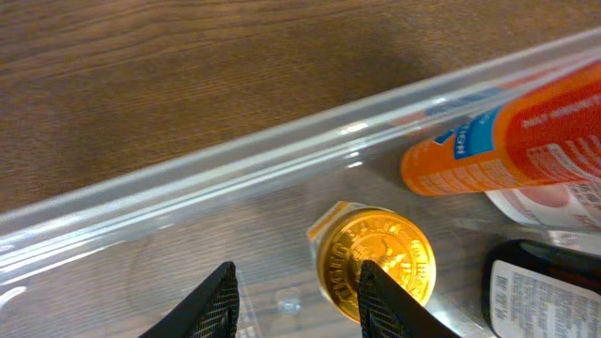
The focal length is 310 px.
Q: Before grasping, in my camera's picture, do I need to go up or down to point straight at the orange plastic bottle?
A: up
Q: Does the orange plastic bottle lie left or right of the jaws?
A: right
